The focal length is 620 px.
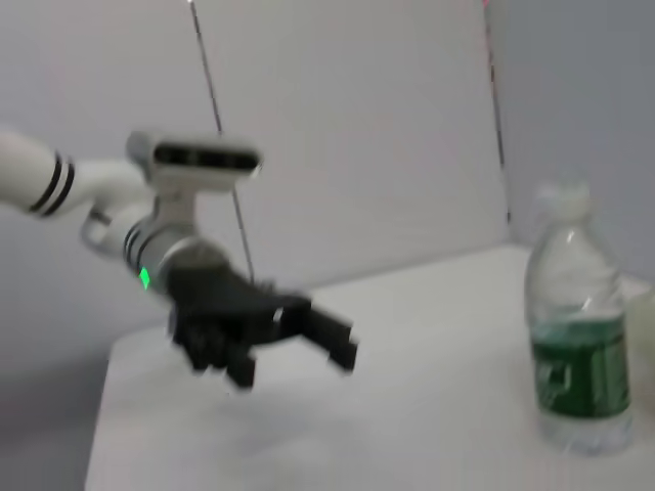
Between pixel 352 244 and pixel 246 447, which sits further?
pixel 352 244

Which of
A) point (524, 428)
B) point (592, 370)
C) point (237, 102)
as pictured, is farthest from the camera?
point (237, 102)

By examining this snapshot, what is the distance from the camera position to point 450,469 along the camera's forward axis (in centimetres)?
42.2

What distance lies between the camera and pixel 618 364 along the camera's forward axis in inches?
15.37

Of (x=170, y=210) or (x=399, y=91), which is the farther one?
(x=399, y=91)

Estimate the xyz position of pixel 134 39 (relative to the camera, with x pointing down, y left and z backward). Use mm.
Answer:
(-255, 244, -766)

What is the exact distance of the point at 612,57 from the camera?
0.658 meters

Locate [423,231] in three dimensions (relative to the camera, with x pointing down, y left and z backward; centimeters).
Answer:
(-2.3, -13.3, -92.4)

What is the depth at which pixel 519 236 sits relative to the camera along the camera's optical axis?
3.086ft

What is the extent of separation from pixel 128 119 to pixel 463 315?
0.476 m

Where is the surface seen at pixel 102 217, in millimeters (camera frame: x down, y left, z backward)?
(-24, 187, -503)

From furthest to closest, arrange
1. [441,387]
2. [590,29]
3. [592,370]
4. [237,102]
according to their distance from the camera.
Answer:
[237,102], [590,29], [441,387], [592,370]

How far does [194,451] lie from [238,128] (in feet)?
1.496

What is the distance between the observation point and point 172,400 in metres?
0.600

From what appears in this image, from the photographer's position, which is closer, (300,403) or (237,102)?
(300,403)

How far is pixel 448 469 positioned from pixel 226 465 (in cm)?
16.6

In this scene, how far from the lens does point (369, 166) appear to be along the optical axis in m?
0.880

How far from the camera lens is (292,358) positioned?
655 millimetres

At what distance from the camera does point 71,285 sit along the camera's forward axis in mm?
807

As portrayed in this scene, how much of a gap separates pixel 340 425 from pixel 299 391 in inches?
3.22

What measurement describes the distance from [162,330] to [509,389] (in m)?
0.478

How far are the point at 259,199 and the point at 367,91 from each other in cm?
21.1

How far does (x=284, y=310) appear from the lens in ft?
1.371
